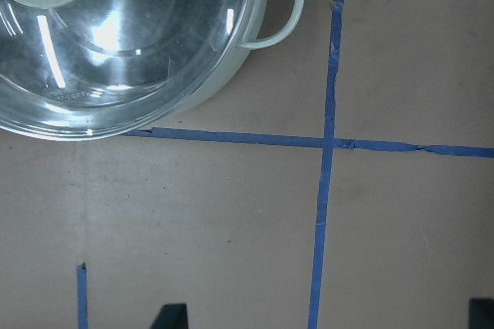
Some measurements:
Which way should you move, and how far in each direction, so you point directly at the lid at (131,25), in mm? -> Left by 128 mm, up by 124 mm.
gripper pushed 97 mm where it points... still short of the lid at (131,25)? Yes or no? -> Yes.
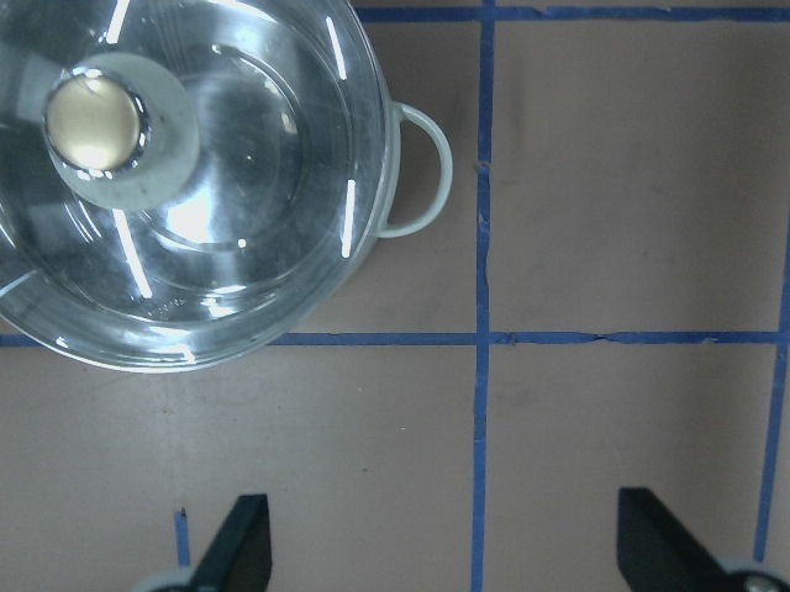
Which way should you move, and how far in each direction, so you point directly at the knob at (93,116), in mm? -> Left by 135 mm, up by 121 mm.
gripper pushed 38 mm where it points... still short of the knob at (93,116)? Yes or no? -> Yes.
